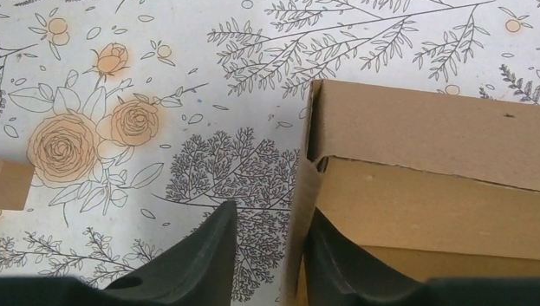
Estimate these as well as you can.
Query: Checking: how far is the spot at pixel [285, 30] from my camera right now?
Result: Roughly 216 mm from the viewpoint.
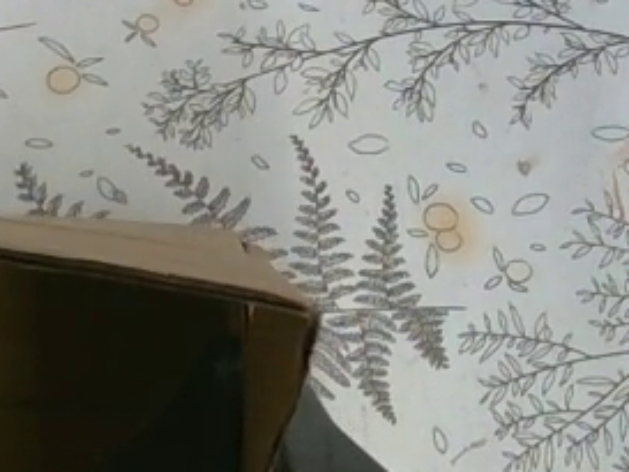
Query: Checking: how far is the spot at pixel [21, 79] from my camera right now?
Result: Roughly 262 mm from the viewpoint.
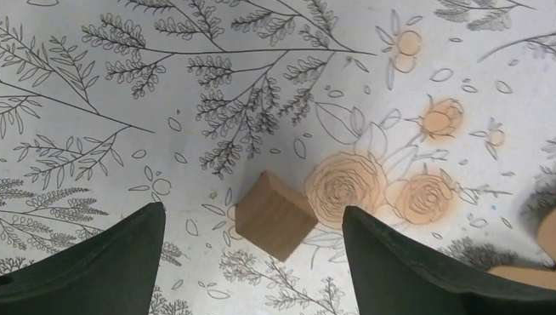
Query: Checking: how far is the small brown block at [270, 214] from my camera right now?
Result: Roughly 146 mm from the viewpoint.
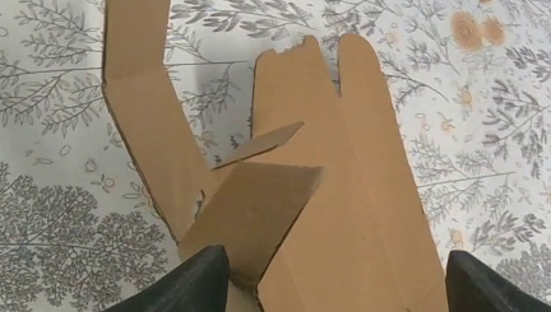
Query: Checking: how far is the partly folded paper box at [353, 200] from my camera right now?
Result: Roughly 404 mm from the viewpoint.
